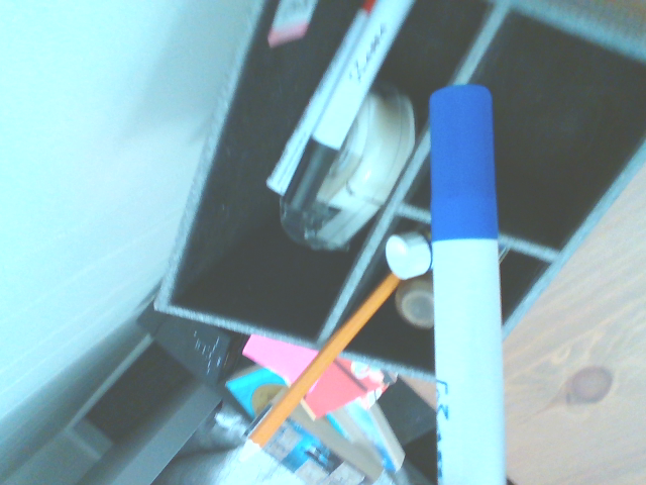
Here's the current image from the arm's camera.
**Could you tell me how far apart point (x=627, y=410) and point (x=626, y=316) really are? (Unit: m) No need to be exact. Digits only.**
0.06

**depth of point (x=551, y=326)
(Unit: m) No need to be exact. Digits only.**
0.34

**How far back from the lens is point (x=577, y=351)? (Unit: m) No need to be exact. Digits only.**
0.34

